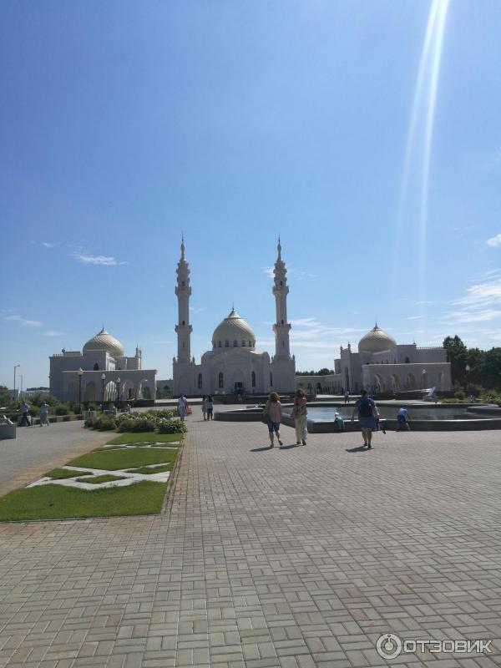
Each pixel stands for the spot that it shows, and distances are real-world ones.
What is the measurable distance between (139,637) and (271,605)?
42.8 inches

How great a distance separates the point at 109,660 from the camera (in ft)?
10.6

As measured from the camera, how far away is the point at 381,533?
5.70m

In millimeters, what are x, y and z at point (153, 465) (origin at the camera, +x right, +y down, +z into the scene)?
(-2260, 3056, 11016)

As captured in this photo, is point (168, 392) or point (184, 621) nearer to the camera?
point (184, 621)

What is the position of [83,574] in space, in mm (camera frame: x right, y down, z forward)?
(-1657, 2396, 4715)

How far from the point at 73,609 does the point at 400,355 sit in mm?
63526

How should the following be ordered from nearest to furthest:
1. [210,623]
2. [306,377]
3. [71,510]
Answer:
[210,623] → [71,510] → [306,377]

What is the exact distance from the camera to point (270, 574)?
4582mm

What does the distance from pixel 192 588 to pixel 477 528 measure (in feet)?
11.9

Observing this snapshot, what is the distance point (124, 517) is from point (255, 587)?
3.08 m

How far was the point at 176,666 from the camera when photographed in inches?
124

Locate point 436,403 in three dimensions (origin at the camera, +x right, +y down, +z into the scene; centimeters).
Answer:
(1304, 489, 3328)

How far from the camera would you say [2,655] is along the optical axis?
3.33m

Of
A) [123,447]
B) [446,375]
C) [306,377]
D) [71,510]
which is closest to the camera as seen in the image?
[71,510]

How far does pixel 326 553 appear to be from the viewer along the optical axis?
5109 millimetres

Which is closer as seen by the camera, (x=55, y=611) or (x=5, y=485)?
(x=55, y=611)

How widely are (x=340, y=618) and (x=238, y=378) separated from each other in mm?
59889

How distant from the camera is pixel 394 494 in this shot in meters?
7.50

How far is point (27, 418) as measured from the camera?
25312mm

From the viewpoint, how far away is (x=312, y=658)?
3188 millimetres

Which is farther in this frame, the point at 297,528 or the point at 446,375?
the point at 446,375

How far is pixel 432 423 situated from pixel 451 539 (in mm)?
12378
